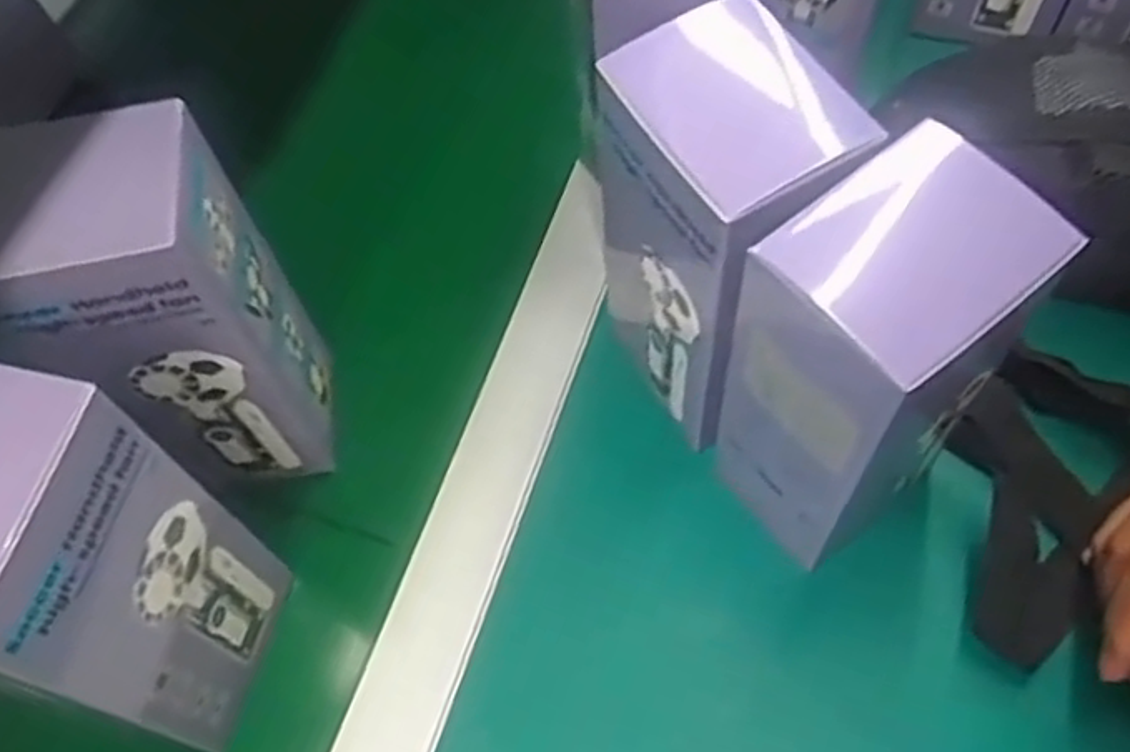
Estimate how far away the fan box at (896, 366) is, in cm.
36.5
